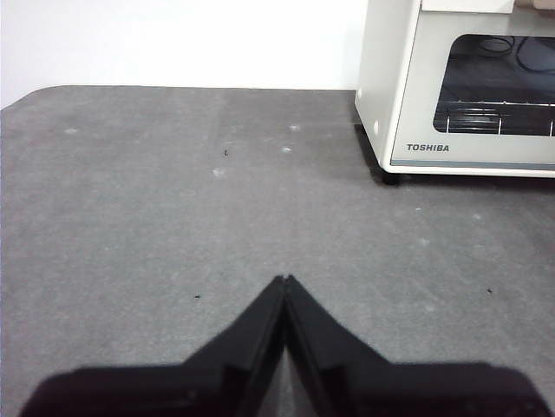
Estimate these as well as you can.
Between pixel (x=244, y=50) and pixel (x=517, y=361), the one more in the foreground is pixel (x=517, y=361).
The camera's distance to pixel (x=85, y=245) is greater than its distance to pixel (x=86, y=337) by 7 centimeters.
In this image, pixel (x=415, y=336) is behind pixel (x=425, y=370) by roughly 20 centimeters.
Straight-line distance, pixel (x=85, y=245) to pixel (x=517, y=361): 32 centimeters.
The z-distance from the camera to pixel (x=292, y=72) is 69 centimeters.
